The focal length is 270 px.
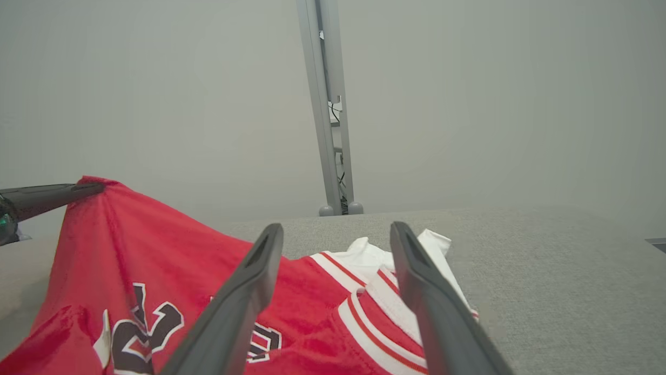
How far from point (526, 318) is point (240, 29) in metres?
0.634

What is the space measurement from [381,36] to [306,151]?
27.9 cm

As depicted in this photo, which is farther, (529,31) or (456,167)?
(456,167)

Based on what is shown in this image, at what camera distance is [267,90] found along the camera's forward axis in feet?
1.923

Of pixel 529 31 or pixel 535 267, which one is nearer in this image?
pixel 535 267

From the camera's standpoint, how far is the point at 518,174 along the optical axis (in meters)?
0.620

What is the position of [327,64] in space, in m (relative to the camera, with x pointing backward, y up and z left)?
(-0.572, 0.256, 0.013)

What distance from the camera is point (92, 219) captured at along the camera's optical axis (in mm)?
261

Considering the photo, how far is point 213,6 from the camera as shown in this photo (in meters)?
0.529

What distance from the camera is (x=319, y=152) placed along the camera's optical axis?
63.8cm

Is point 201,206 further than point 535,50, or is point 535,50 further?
point 201,206

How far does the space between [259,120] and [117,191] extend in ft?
1.201

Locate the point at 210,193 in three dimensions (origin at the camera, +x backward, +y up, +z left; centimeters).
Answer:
(-68.4, -1.6, 31.6)

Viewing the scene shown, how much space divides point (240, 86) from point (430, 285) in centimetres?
61.0

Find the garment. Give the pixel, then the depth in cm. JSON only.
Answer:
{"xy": [138, 262], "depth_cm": 22.6}

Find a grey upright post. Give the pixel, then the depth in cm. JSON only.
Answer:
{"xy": [322, 111], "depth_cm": 60.3}

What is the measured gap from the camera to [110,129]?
0.627m

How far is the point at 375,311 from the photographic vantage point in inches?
6.98

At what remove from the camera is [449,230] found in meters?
0.320
